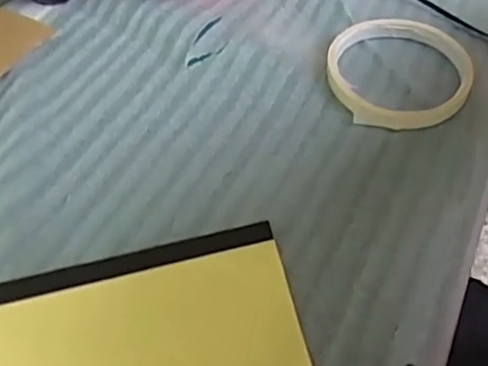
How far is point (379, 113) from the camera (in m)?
0.36
